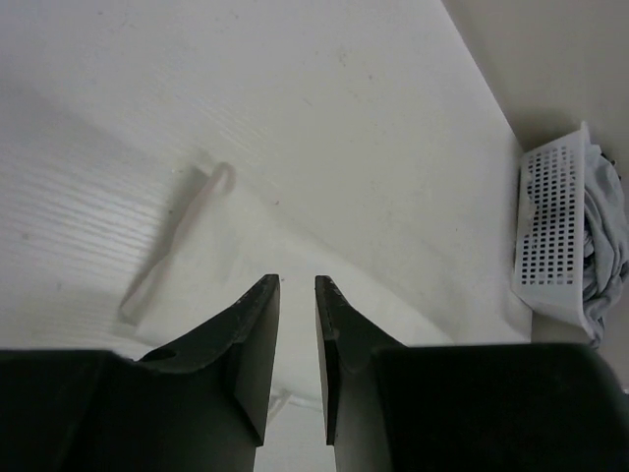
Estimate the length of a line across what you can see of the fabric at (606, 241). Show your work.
Real span ≈ 30.9 cm
Endpoints: (605, 325), (607, 160)
Apparent span = √((607 - 605)² + (325 - 160)²) = 165 px
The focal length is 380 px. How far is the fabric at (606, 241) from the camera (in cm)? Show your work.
Distance = focal length × real span / apparent span = 380 × 30.9 / 165 = 71.2 cm
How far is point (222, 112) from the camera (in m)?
0.235
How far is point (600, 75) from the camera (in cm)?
56.6
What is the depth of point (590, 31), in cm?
50.4
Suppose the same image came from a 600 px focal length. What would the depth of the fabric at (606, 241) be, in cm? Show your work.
Distance = focal length × real span / apparent span = 600 × 30.9 / 165 = 112.4 cm
